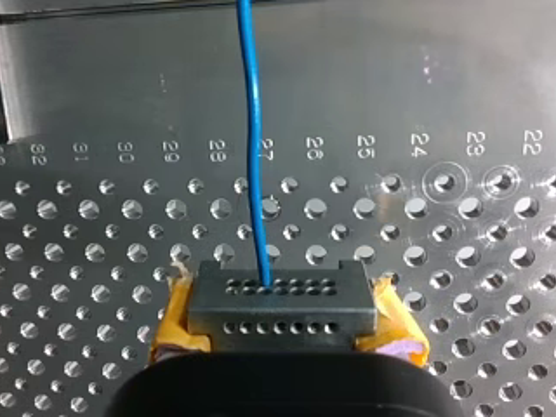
Q: How far away from the viewer does the spot at (504, 245) sit?
(a) 0.21 m (b) 0.09 m
A: a
Q: Let me know the depth of the spot at (471, 337).
(a) 0.06 m (b) 0.40 m (c) 0.12 m (d) 0.22 m
A: d
Q: I need to know if the spot at (63, 79) is closer than 0.41 m to the camera.
(a) No (b) Yes
A: b
Q: Range to the spot at (324, 82)?
(a) 0.07 m (b) 0.12 m (c) 0.04 m (d) 0.20 m
A: d
Q: Please report the distance between the lens and the spot at (172, 65).
(a) 0.41 m (b) 0.21 m
A: b
Q: Checking: how far is the spot at (172, 65) from the spot at (226, 254)?
(a) 0.15 m (b) 0.08 m (c) 0.04 m
A: b
